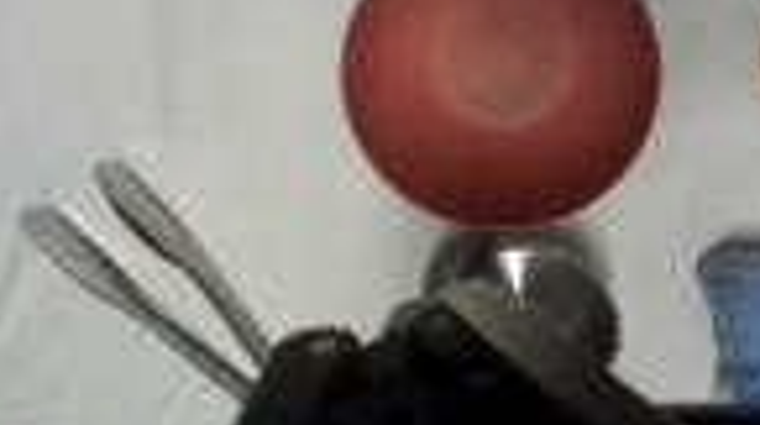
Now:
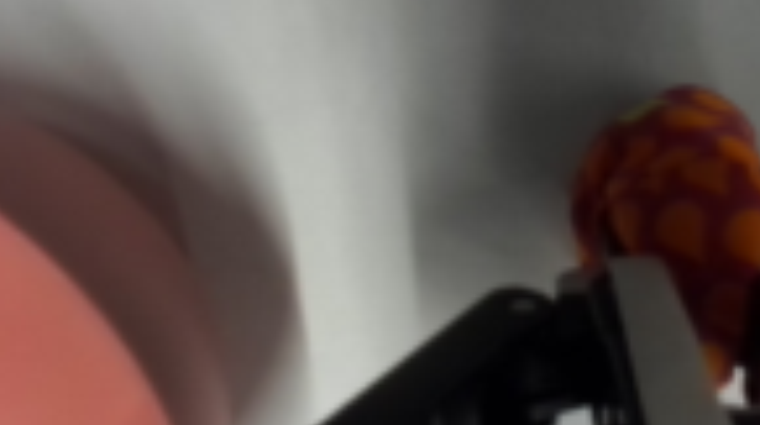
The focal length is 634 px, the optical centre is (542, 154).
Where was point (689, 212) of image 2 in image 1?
out of view
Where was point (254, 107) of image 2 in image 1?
out of view
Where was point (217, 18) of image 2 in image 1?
out of view
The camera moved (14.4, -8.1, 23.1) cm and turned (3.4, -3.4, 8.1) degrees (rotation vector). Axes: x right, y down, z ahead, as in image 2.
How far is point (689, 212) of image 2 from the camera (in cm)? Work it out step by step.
Same point in image 1: out of view, so can't triangulate
Depth by eye: about 12.1 cm
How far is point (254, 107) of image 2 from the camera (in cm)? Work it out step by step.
Same point in image 1: out of view, so can't triangulate
Depth by eye: about 15.5 cm
